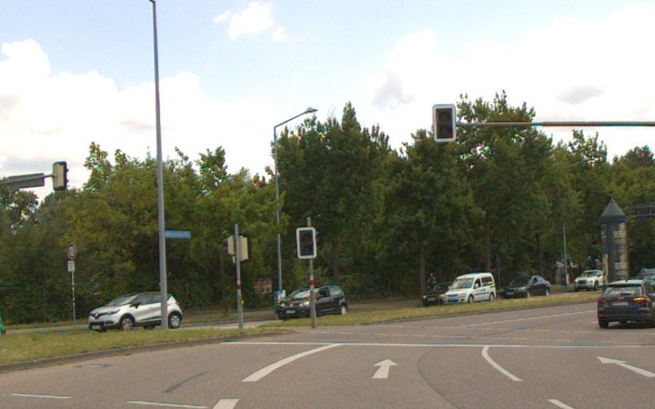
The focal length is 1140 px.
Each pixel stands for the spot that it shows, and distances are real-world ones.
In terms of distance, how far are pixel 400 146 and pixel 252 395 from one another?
58904 millimetres

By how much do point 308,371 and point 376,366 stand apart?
157 centimetres

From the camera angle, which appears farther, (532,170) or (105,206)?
(532,170)

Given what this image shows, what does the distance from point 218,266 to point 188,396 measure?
48.6 metres

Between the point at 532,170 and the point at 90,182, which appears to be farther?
the point at 532,170

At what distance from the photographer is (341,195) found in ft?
209

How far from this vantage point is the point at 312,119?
63823 millimetres

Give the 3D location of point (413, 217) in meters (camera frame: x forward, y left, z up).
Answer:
(70.19, -5.29, -0.78)

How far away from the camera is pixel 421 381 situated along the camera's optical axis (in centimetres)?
1730

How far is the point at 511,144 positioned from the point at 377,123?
51.5 feet

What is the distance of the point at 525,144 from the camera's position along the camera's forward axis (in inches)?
3072

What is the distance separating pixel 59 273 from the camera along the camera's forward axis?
5619 centimetres

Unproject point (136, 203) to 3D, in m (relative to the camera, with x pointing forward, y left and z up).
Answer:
(56.43, 9.27, 0.03)

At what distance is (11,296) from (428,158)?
29.0 meters

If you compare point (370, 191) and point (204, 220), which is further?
point (370, 191)

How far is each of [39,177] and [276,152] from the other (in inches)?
813

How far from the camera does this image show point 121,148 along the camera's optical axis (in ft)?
186

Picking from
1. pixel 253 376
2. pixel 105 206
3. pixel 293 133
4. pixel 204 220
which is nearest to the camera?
pixel 253 376

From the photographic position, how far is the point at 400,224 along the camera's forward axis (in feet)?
231

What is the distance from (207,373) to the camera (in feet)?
66.2

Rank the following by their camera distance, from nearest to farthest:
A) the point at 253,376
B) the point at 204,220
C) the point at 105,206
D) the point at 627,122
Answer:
the point at 253,376
the point at 627,122
the point at 105,206
the point at 204,220

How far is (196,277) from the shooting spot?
2477 inches

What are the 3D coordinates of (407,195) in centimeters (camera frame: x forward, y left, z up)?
(7264, -511, 55)
